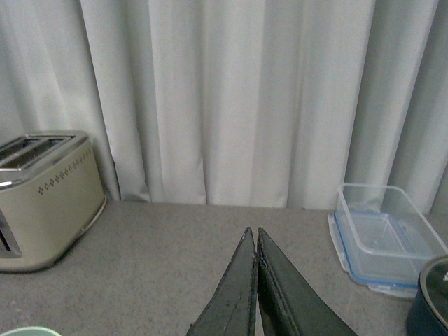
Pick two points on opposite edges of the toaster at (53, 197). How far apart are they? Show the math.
True size ≈ 26.2 cm
Opposite edges: (53, 132), (53, 262)
Apparent size = 262 − 132 = 130 px
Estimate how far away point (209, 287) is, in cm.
45.2
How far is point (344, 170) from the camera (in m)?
0.610
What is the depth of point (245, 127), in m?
0.574
